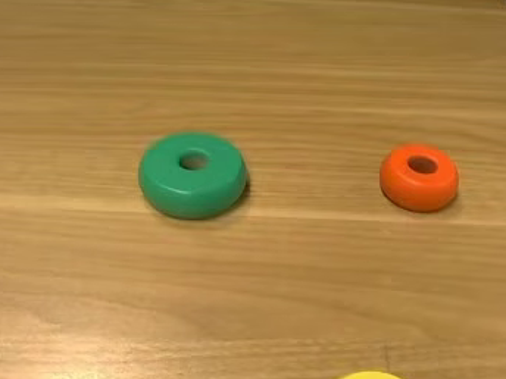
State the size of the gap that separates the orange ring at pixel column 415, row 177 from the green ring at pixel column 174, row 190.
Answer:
8 cm.
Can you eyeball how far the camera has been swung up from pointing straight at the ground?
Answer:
50 degrees.
